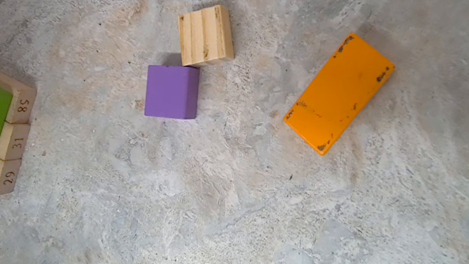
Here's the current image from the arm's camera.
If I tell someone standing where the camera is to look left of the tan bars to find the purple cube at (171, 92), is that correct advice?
no
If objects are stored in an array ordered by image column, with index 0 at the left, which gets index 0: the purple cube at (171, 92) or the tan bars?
the tan bars
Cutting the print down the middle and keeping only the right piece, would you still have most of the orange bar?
yes
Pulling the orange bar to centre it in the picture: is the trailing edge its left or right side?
right
